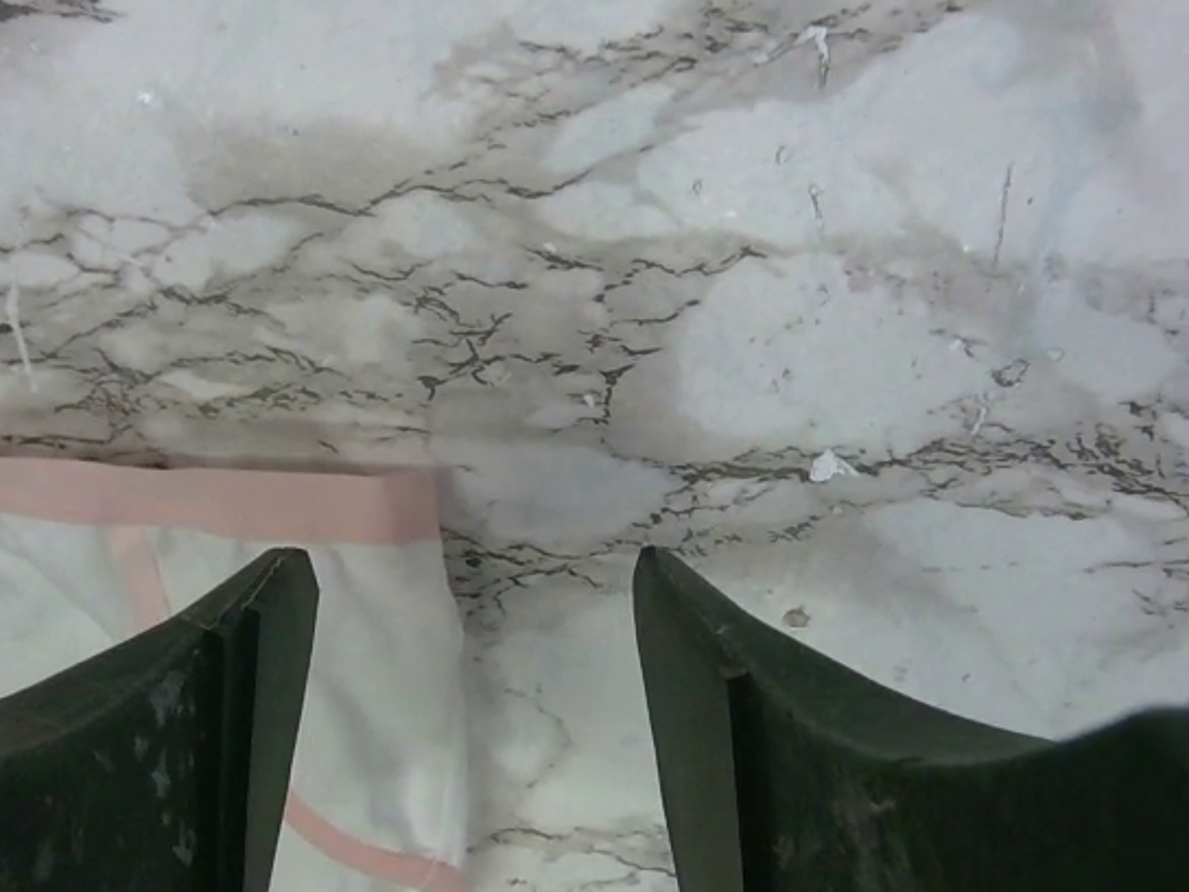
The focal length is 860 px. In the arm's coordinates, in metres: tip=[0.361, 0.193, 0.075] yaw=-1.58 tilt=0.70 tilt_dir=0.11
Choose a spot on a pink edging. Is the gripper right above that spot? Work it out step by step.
Pink edging: at (245, 506)
Where the gripper would land: (506, 499)
Error right in the picture ~ -0.064 m
Error up in the picture ~ -0.003 m
Picture right, in the arm's axes = (cos(yaw), sin(yaw)) = (cos(-1.58), sin(-1.58)) = (-0.009, -1.000)
Picture up, in the arm's axes = (-sin(yaw), cos(yaw)) = (1.000, -0.009)
Move = error right * picture right + error up * picture up = -0.064 * (-0.009, -1.000) + (-0.003) * (1.000, -0.009) = (-0.002, 0.064) m
New position = tip + move = (0.361, 0.193) + (-0.002, 0.064) = (0.359, 0.257) m
Distance to move = sqrt((-0.002)**2 + 0.064**2) = 0.064 m
Lined up (within 0.02 m)? 0.064 >= 0.02, so no
